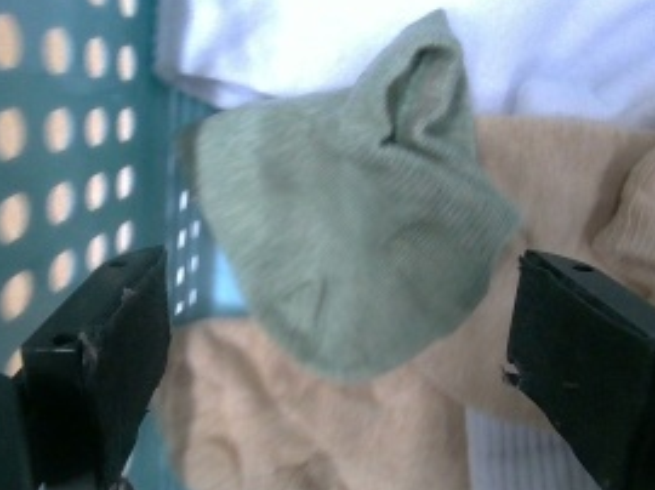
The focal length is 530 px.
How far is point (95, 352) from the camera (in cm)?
6.9
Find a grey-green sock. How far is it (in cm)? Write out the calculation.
Position in the image: (357, 214)
Edge pixels: (315, 95), (431, 341)
Apparent span = sqrt((431 - 315)^2 + (341 - 95)^2) = 272 px
True span: about 6.7 cm
Distance = focal length * true span / apparent span = 530 * 6.7 / 272 = 13.1 cm
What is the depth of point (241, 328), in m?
0.164
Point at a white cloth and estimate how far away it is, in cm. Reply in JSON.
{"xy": [605, 44], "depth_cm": 12.8}
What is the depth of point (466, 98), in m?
0.116
